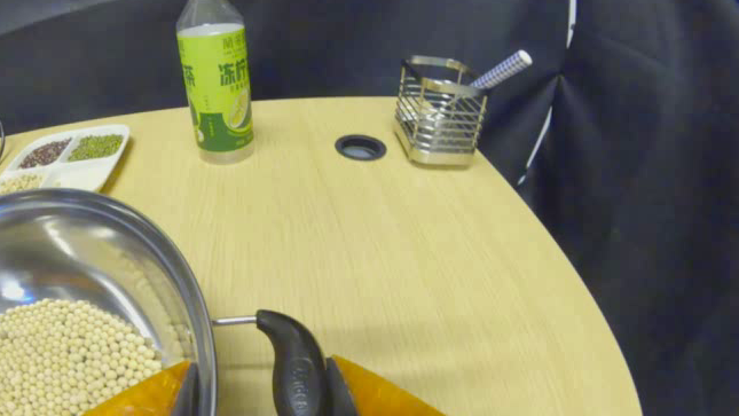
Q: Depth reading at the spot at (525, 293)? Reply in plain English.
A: From the lens, the spot at (525, 293) is about 25.8 cm away.
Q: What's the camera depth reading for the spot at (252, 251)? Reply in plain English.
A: From the lens, the spot at (252, 251) is about 25.8 cm away.
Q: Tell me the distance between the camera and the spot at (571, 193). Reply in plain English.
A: The camera is separated from the spot at (571, 193) by 74.9 cm.
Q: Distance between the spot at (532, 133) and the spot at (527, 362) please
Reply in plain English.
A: The spot at (532, 133) and the spot at (527, 362) are 74.9 cm apart.
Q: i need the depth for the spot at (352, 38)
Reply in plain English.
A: By my estimate, the spot at (352, 38) is 57.6 cm from the camera.
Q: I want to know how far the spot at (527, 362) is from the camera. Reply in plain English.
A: The spot at (527, 362) is at a depth of 20.9 cm.
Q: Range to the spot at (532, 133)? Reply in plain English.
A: Seen from the camera, the spot at (532, 133) lies at a depth of 82.4 cm.
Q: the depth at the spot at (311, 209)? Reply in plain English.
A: Looking through the camera, the spot at (311, 209) is about 30.6 cm away.
